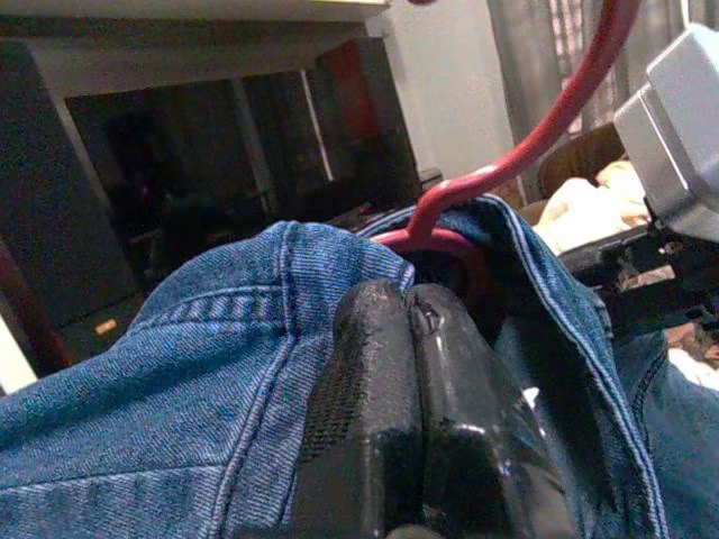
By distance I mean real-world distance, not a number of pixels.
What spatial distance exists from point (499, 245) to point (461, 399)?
6.2 cm

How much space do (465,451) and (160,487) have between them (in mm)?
67

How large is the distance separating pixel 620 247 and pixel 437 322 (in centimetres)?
14.6

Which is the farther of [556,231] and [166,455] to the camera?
[556,231]

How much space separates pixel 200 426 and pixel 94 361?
0.125ft

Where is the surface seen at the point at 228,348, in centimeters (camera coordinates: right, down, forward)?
(-3.1, 1.8, 10.5)

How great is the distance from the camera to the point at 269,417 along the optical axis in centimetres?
9.5

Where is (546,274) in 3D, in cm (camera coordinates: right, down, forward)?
(4.2, 0.1, 10.6)

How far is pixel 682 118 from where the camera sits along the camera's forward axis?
0.113 m

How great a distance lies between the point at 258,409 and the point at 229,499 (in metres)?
0.017

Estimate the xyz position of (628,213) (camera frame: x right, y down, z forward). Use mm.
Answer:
(327, -70, 565)

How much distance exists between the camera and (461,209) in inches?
4.40

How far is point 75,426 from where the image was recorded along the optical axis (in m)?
0.105

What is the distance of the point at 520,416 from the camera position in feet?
0.205

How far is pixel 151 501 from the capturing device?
0.092 meters

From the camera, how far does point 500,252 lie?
0.378 feet

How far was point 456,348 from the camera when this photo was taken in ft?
0.225

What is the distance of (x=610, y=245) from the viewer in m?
0.189

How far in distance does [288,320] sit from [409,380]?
0.160 ft

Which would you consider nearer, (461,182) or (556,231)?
(461,182)
